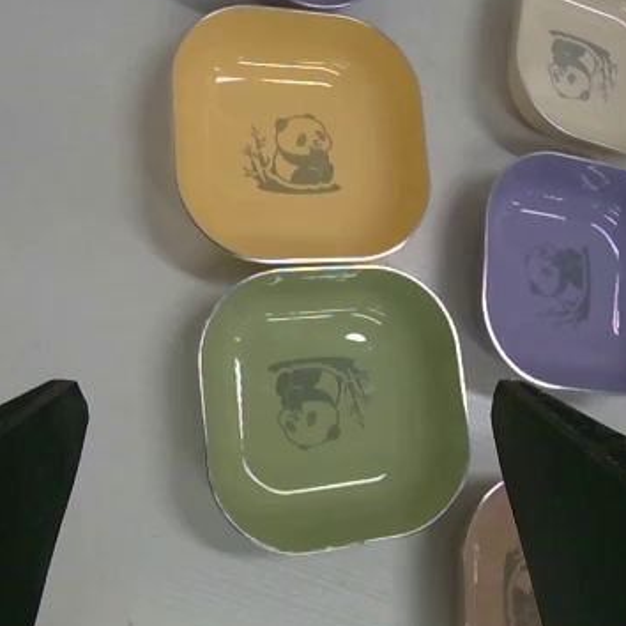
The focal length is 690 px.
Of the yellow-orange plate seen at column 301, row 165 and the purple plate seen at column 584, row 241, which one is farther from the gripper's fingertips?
the purple plate
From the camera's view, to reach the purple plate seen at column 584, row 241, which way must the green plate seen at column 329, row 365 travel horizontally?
right
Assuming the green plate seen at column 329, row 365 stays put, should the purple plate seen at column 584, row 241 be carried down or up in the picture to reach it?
down
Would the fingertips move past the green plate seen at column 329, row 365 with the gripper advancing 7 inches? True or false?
true
